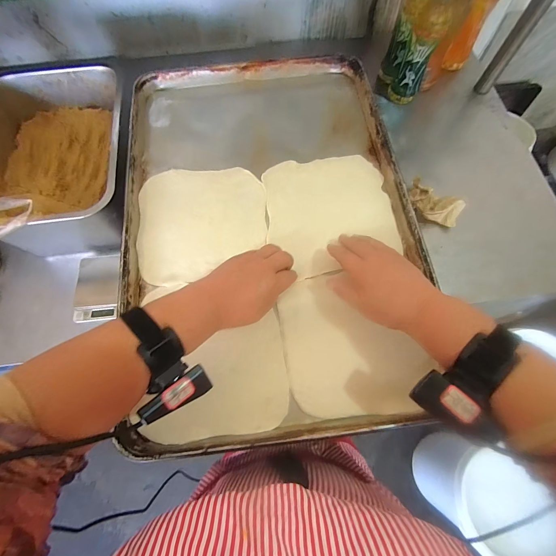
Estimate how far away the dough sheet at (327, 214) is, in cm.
44.1
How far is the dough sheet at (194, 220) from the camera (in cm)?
43.3
